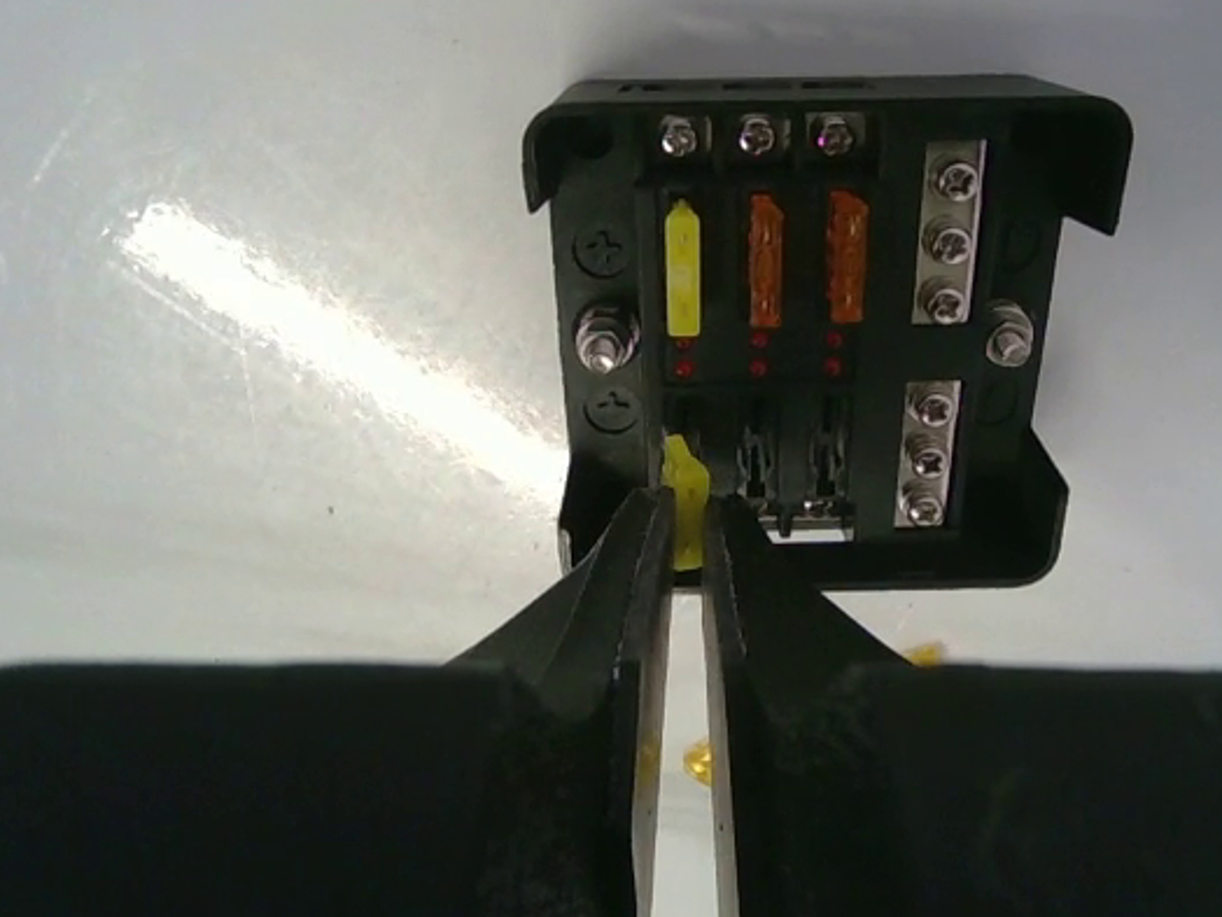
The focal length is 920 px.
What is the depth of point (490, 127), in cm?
16.2
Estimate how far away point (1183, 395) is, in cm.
18.5
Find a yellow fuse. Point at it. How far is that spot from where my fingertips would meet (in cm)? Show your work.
Where the fingertips would meet: pixel (668, 512), depth ≈ 14.9 cm
Yellow fuse: pixel (684, 229), depth ≈ 13.7 cm
Ahead = object depth - fingertip depth = 13.7 - 14.9 = -1.2 cm
Right of the fingertips ≈ 0.3 cm
Down from the fingertips ≈ -4.3 cm
Total distance = sqrt(ahead^2 + right^2 + down^2) = sqrt((-1.2)^2 + 0.3^2 + (-4.3)^2) = 4.5 cm
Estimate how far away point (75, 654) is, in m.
0.21
